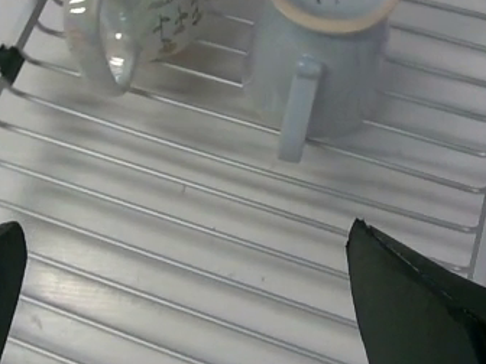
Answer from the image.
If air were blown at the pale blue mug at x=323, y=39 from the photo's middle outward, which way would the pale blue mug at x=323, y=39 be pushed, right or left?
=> right
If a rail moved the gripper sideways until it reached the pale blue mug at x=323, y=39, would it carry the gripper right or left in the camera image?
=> right
